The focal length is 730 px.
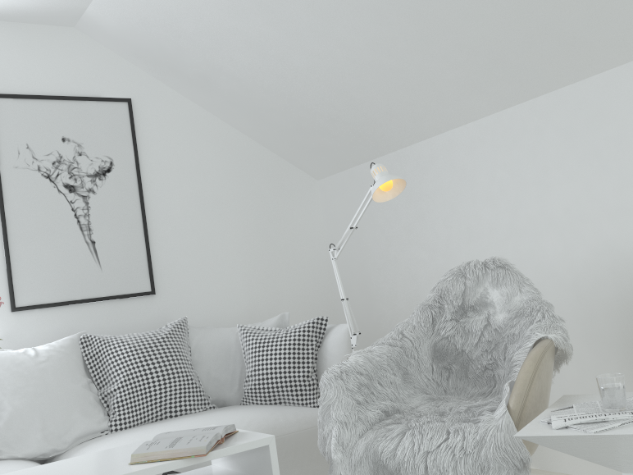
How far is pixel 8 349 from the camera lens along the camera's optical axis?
3.47 meters

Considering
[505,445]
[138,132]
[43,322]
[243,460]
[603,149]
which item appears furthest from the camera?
[138,132]

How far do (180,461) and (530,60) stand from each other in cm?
203

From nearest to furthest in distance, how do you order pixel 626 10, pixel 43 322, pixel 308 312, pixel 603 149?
pixel 626 10, pixel 603 149, pixel 43 322, pixel 308 312

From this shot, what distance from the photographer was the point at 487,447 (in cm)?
200

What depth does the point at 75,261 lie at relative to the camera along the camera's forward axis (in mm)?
3688

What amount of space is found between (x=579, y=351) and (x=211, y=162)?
2255 mm

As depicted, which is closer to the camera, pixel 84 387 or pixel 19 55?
pixel 84 387

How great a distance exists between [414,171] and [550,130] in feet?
2.90

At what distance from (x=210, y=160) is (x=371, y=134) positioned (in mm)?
969

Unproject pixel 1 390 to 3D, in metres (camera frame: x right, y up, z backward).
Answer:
(-1.29, -0.63, -2.97)

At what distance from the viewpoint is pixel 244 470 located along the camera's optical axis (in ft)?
7.65

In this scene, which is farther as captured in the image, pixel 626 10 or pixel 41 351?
pixel 41 351

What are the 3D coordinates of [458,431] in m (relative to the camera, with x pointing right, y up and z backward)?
(0.41, -0.56, -2.09)

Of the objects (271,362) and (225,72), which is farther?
(225,72)

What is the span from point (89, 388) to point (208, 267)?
1.11 meters

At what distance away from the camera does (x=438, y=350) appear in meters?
2.68

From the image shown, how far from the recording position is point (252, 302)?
13.8 ft

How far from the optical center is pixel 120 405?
3113mm

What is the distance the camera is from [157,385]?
3.20 m

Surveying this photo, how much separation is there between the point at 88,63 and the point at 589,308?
2.78m

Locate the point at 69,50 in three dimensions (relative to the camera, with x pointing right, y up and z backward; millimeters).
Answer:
(-1293, 977, -3836)

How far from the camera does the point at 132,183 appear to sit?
3910mm
